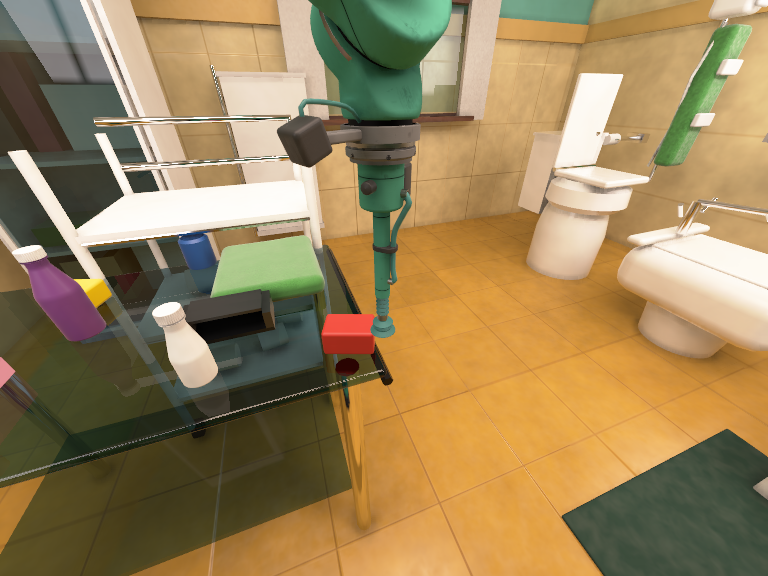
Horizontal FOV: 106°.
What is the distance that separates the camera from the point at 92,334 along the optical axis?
0.558m

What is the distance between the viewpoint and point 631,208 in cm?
246.4

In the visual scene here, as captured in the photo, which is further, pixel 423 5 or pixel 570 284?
pixel 570 284

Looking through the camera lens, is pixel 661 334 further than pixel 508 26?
No

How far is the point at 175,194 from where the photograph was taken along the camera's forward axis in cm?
97.8

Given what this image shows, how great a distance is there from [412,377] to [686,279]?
51.00 inches

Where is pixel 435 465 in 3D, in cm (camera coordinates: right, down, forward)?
(18.5, 63.7, 104.2)

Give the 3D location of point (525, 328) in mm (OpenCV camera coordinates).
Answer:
(808, 231, 1657)

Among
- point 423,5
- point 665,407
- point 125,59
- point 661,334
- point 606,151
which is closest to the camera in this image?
point 423,5

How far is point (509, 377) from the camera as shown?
1367 millimetres

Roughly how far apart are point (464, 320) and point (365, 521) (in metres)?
1.130

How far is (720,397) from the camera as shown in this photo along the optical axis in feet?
4.163

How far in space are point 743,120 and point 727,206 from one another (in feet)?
3.555

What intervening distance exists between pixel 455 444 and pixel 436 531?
11.32 inches

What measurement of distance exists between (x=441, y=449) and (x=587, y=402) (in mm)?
691

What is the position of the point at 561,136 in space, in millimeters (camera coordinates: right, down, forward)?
(1137, -971, 1860)

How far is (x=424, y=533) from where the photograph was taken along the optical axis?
879 millimetres

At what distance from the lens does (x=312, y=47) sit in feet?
6.112

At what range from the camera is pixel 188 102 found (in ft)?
6.267

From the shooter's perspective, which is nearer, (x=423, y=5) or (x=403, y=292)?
(x=423, y=5)

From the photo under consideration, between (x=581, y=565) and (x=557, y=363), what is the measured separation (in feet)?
2.630

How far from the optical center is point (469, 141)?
8.866 feet

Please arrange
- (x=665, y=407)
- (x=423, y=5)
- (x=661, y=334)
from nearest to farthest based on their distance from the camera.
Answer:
(x=423, y=5), (x=665, y=407), (x=661, y=334)
